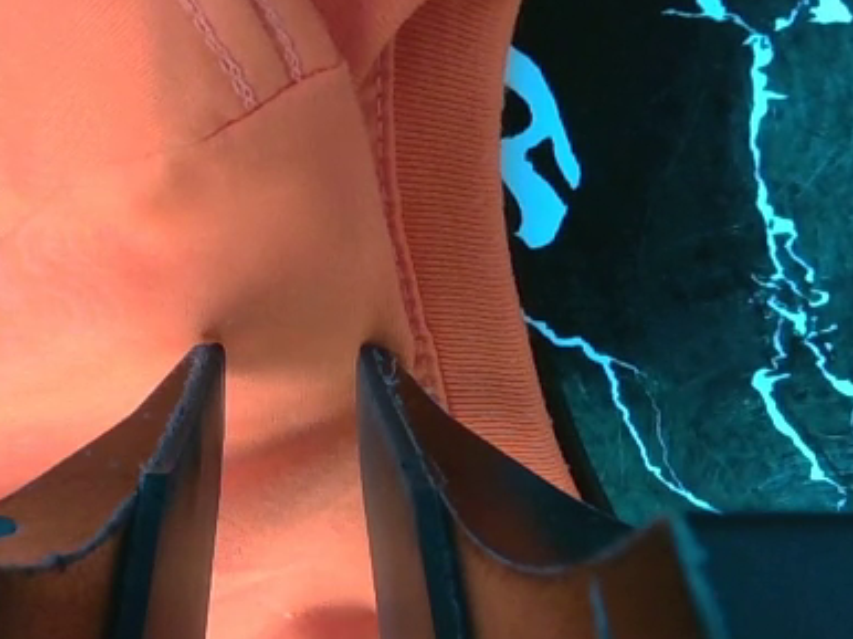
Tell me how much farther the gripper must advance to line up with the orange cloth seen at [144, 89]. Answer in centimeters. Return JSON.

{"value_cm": 1.7}

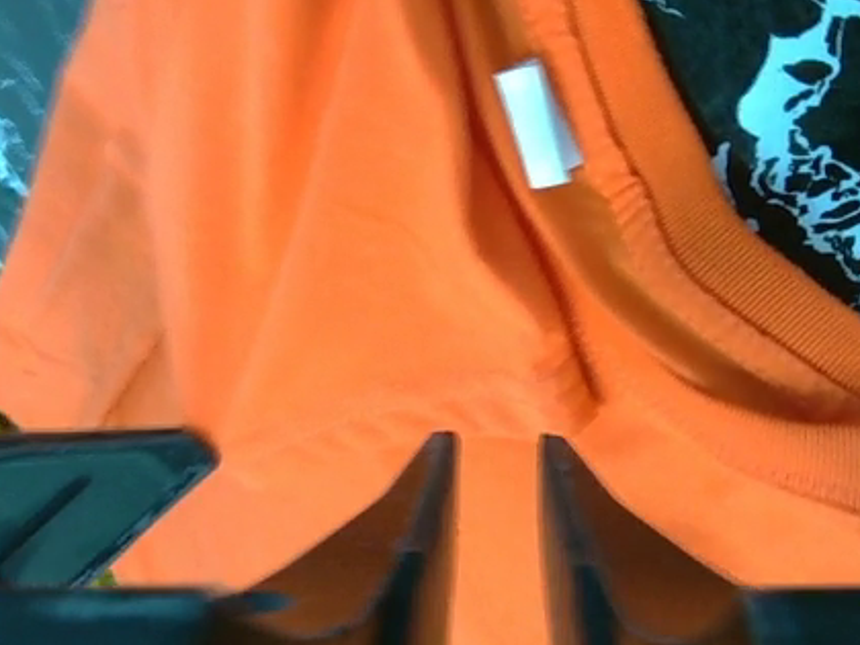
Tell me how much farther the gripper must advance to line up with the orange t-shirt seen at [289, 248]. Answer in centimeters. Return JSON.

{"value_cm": 8.0}

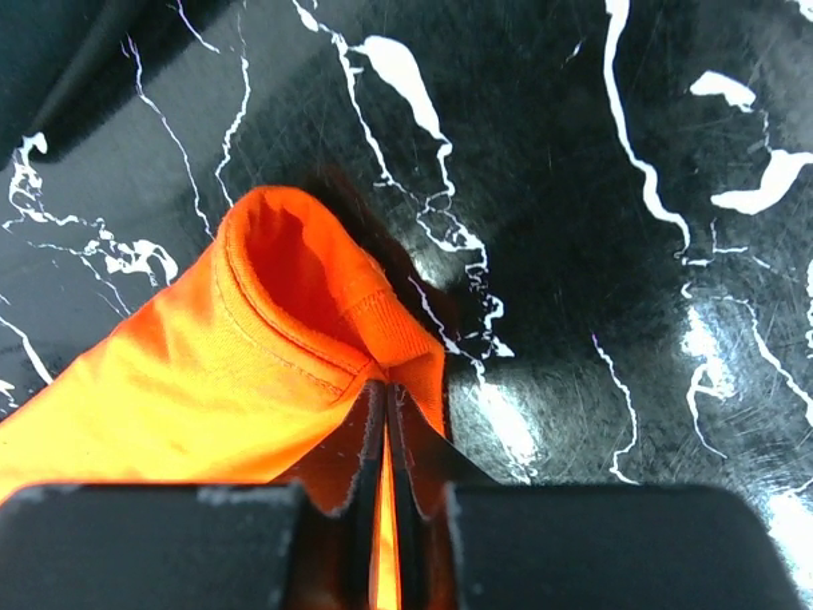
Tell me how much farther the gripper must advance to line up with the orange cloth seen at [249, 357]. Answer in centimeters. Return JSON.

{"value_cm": 0.6}

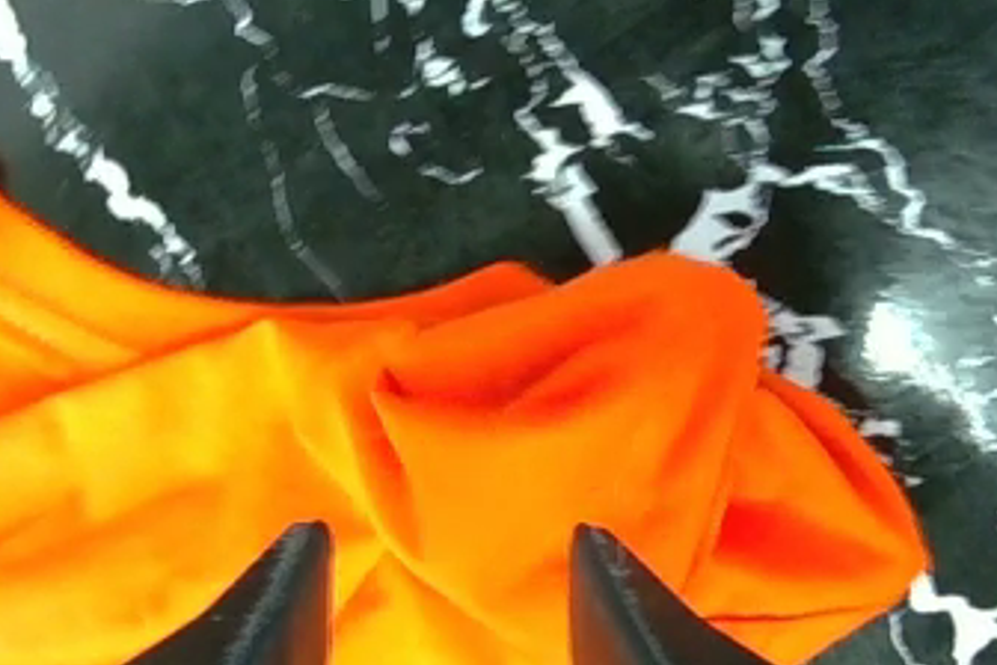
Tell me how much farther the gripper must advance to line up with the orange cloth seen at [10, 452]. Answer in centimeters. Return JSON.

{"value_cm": 10.5}

